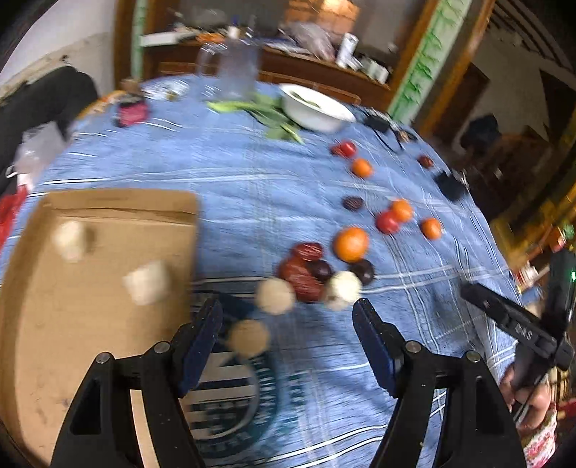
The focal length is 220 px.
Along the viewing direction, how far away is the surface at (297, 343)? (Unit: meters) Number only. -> 0.163
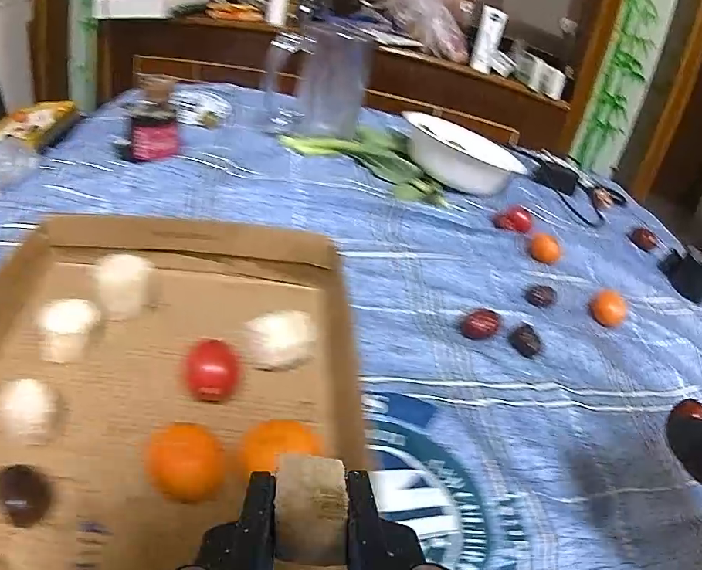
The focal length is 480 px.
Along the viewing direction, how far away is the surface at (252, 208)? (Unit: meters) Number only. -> 0.380
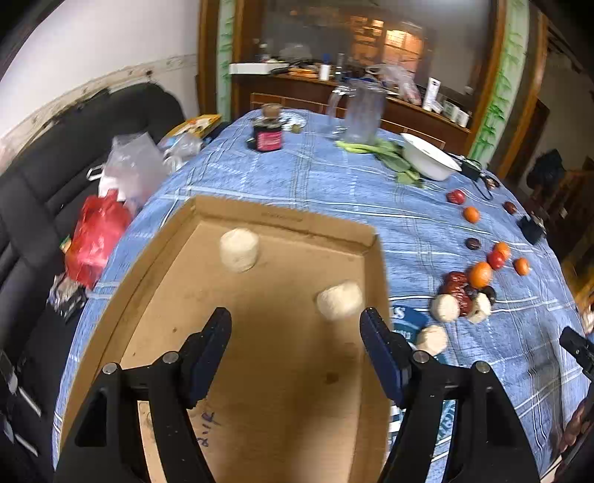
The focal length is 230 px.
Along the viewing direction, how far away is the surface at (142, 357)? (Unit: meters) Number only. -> 0.140
